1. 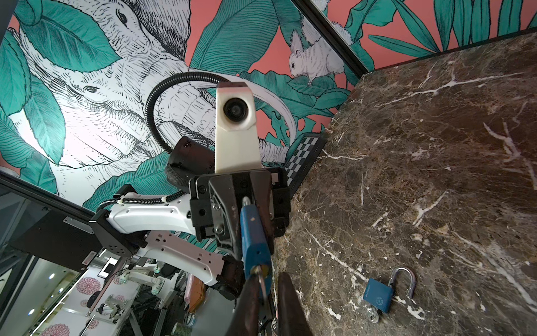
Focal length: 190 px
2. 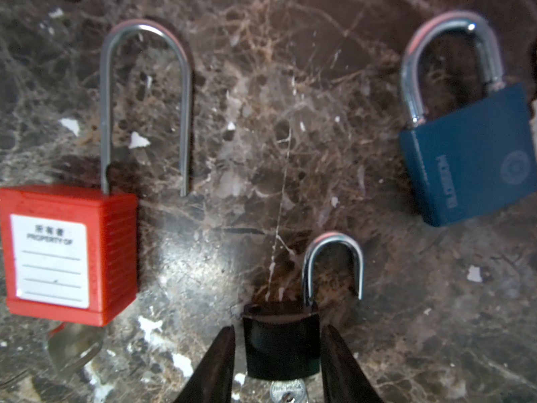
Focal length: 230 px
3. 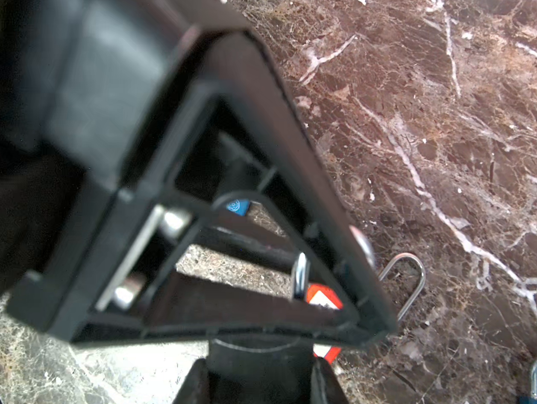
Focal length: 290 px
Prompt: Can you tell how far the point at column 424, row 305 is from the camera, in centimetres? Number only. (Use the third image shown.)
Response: 21

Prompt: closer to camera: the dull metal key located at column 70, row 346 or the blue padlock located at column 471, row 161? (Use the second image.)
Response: blue padlock

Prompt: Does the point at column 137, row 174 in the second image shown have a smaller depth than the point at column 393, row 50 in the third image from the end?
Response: Yes

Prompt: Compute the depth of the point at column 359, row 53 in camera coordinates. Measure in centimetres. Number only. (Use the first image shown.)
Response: 70

